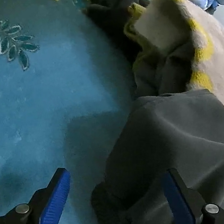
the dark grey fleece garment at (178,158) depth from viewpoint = 5.0 in
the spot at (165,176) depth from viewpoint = 4.1 in
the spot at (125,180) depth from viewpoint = 5.8 in
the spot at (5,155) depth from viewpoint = 5.4 in
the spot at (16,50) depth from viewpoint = 7.4 in
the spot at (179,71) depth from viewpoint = 8.9 in
